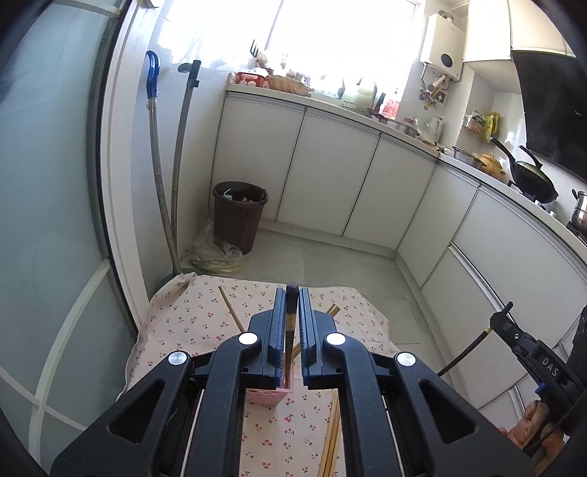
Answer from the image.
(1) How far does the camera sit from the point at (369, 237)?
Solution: About 1352 mm
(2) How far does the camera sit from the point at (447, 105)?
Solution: About 1255 mm
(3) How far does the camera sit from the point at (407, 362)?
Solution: About 60 mm
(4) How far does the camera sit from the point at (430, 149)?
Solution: About 1027 mm
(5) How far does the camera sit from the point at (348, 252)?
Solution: About 1380 mm
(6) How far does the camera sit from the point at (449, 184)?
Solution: About 966 mm
